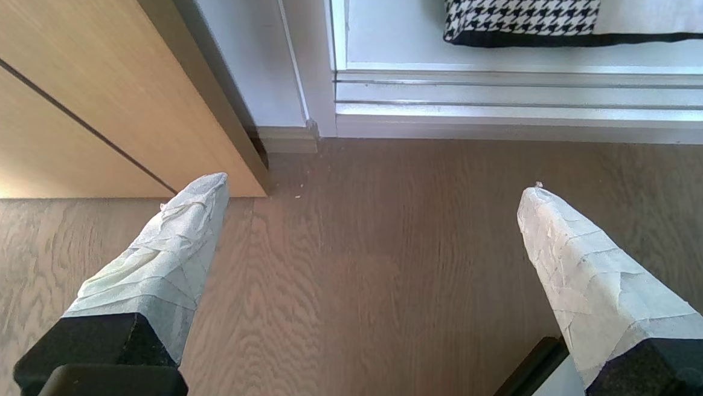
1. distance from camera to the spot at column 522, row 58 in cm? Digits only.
70.5
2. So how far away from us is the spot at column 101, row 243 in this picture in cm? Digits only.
67.7
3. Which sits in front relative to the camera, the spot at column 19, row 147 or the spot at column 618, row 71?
spot at column 19, row 147
